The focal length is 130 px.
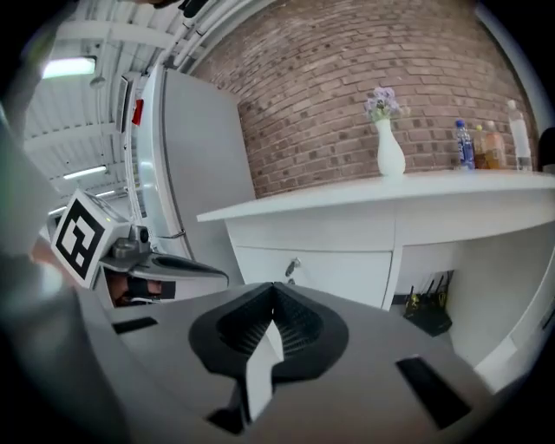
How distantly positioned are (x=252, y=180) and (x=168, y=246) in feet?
2.136

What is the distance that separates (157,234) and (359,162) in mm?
1050

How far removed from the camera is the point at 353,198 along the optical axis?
0.094m

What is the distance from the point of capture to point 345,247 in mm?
168

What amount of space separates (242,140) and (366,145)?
0.708m

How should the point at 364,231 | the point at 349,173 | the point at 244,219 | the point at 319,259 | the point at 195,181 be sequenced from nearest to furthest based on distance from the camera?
the point at 364,231 → the point at 319,259 → the point at 244,219 → the point at 195,181 → the point at 349,173

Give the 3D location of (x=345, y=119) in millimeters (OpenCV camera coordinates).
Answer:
(339, -494, 505)

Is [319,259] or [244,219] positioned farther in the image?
[244,219]

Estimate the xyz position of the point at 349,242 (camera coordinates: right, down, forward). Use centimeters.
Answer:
(9.9, 3.0, 16.3)

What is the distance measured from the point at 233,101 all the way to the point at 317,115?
57.3cm

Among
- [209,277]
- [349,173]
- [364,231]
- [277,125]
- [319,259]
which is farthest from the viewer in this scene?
[277,125]

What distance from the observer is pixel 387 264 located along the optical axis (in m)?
0.144

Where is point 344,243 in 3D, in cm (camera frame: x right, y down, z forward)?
(9.4, 3.2, 16.7)

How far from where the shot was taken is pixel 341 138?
1.795 ft

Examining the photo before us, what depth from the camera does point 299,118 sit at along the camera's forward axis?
0.612m

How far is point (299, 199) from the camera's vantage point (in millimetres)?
117

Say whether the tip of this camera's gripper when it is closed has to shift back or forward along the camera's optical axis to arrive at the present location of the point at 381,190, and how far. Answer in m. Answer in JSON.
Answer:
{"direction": "back", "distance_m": 0.026}

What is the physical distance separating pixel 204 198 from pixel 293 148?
21.17 inches

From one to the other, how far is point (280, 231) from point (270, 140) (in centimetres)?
73.1

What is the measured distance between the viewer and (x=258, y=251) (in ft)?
0.850

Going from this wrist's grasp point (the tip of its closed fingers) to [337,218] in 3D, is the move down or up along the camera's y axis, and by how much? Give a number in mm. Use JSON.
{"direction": "up", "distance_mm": 56}

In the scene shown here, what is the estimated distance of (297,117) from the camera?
616mm

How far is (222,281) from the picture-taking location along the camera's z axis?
0.141 meters

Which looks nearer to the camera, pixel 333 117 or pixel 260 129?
pixel 333 117

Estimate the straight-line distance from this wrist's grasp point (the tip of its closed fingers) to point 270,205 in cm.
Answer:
7.4

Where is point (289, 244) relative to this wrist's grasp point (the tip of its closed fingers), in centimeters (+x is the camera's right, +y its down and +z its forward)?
(2.9, -1.2, 10.8)

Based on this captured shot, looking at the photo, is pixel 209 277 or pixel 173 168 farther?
pixel 173 168
